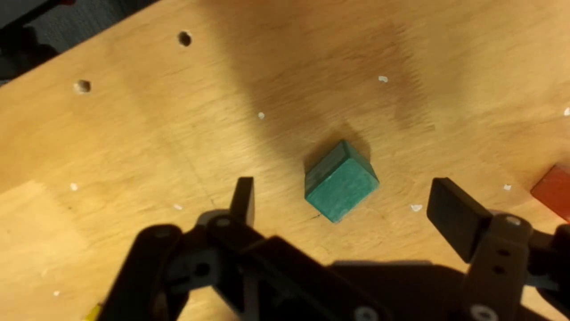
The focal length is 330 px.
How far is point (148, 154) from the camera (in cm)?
24.4
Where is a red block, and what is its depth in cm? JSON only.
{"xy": [554, 192], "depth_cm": 22.3}
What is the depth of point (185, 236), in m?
0.111
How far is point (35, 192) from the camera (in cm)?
26.3
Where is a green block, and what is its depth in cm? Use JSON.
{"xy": [342, 187], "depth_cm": 20.4}
